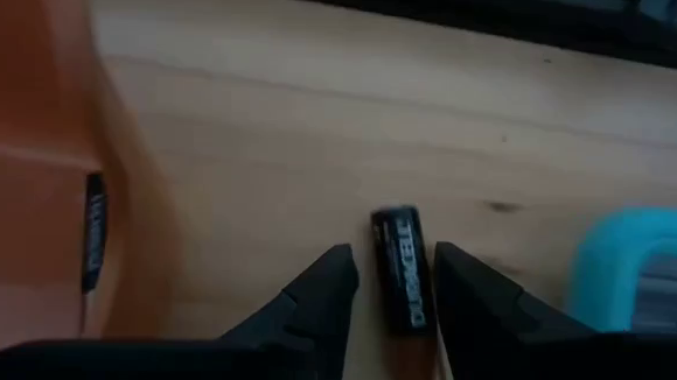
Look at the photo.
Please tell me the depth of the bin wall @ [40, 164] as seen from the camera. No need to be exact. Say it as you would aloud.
ten centimetres

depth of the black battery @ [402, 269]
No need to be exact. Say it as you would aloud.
ten centimetres

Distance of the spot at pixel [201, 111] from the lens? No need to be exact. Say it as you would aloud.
eleven centimetres

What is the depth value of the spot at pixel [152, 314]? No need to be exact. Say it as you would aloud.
nine centimetres

